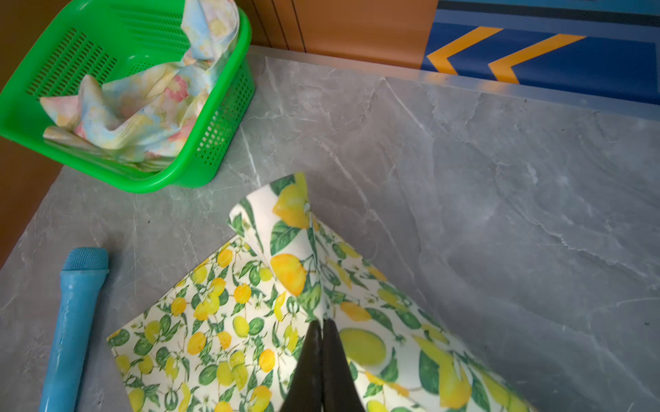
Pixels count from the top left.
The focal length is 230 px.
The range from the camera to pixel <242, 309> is 30cm.
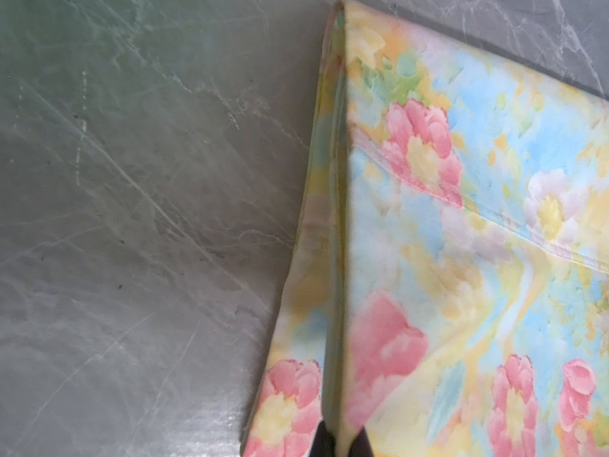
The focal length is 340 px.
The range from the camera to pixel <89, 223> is 14cm.
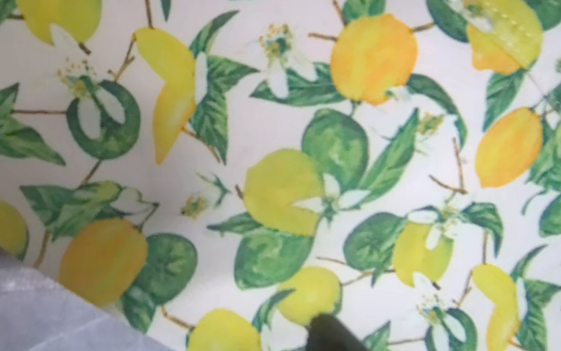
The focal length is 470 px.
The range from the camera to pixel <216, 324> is 15cm.
